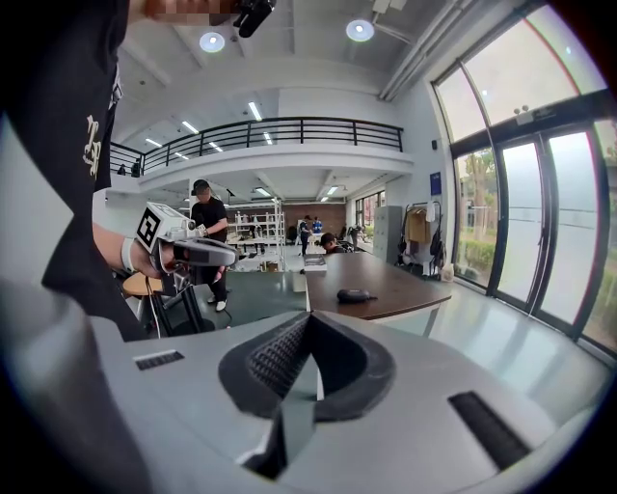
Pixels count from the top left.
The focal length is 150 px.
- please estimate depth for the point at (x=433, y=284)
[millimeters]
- 2185 millimeters
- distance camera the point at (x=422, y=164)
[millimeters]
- 2586 millimeters
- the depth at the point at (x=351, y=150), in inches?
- 111.1 inches
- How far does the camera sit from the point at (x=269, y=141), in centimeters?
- 304.6 centimeters
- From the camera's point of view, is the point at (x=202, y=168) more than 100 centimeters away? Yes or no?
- yes
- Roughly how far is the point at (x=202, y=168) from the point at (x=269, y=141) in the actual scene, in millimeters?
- 1749 millimeters
